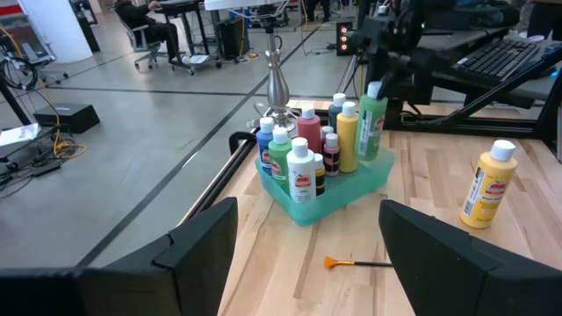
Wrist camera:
the fingertips are the origin. camera axes are x forward, y left, z up. where is the green bottle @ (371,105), in cm?
[38.2, -14.2, 11.3]
